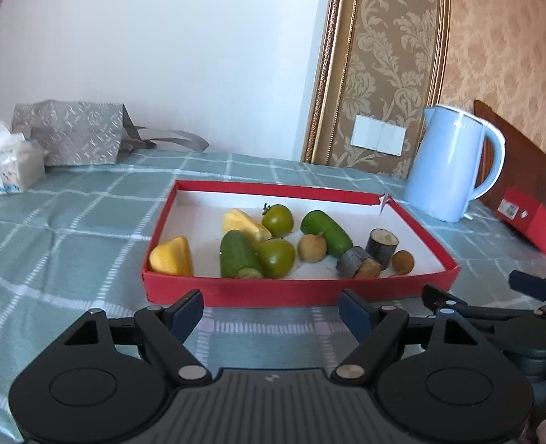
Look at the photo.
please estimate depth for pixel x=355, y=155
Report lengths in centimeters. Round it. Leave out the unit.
73

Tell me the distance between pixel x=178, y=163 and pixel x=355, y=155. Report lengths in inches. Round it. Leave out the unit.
19

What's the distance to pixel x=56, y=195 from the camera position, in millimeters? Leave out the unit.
312

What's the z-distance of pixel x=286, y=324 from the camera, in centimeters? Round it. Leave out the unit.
20

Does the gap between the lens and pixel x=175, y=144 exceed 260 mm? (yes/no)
yes

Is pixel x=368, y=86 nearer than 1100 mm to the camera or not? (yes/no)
yes

